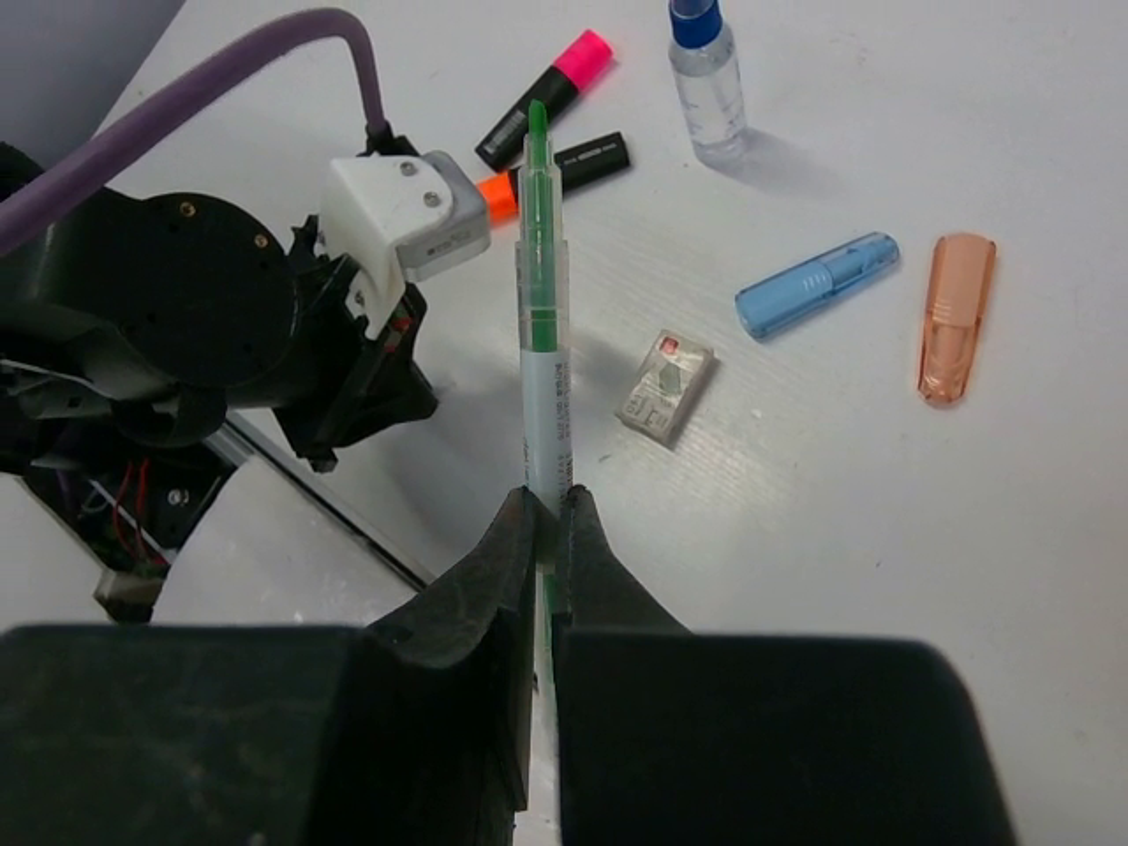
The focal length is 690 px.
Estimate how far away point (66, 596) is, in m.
0.471
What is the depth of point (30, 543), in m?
0.494
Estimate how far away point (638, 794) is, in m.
0.029
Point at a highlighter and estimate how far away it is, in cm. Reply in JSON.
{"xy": [586, 60], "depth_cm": 42.9}
